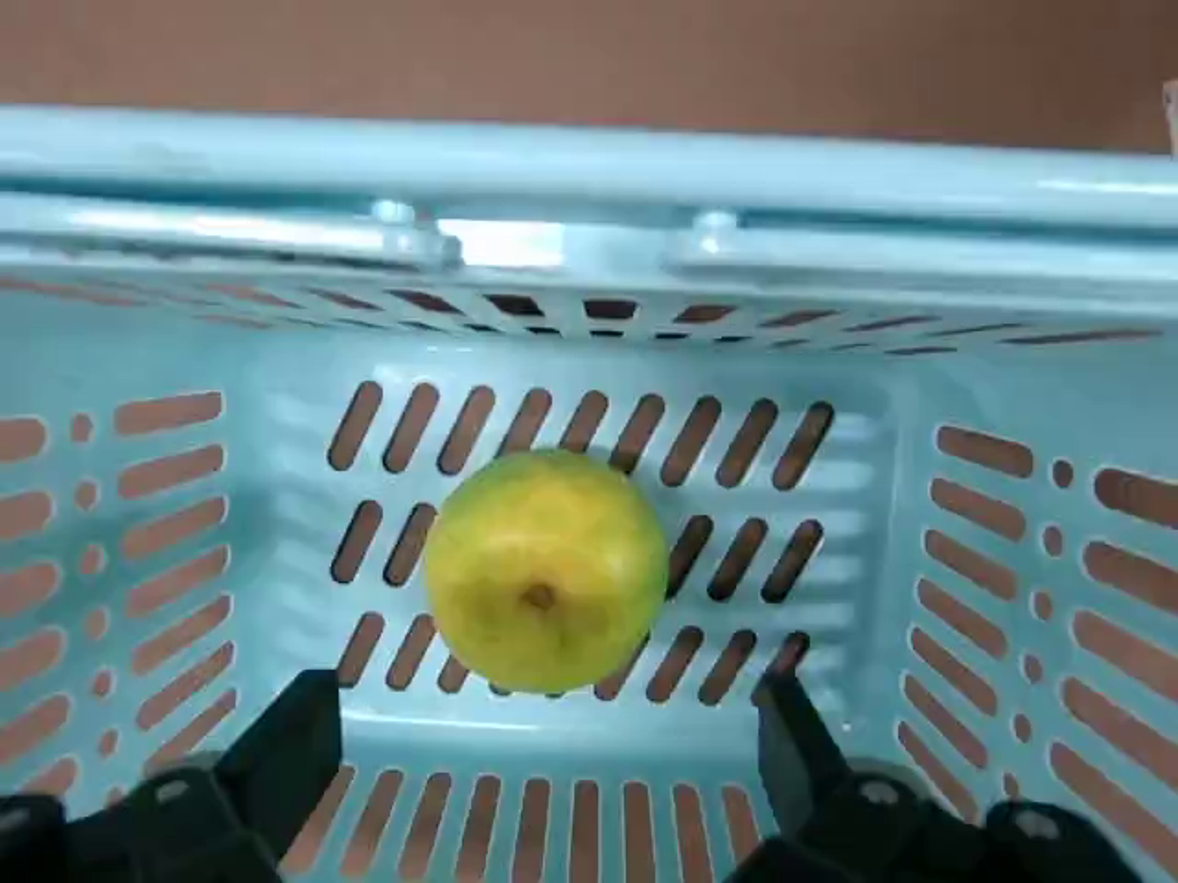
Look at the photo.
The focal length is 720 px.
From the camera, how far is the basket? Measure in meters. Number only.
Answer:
0.091
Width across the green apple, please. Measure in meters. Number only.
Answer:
0.079
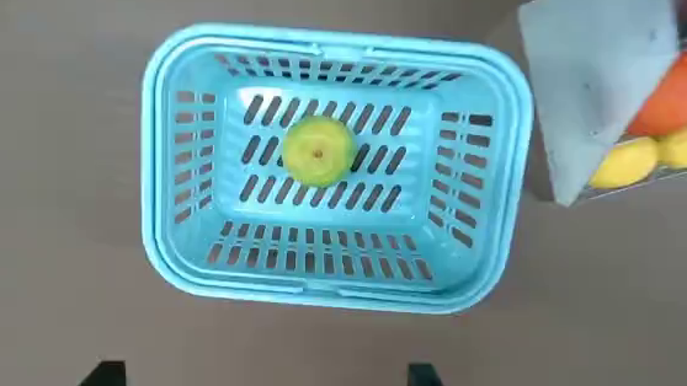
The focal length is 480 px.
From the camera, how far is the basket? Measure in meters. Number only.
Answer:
0.433
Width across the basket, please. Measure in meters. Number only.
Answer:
0.322
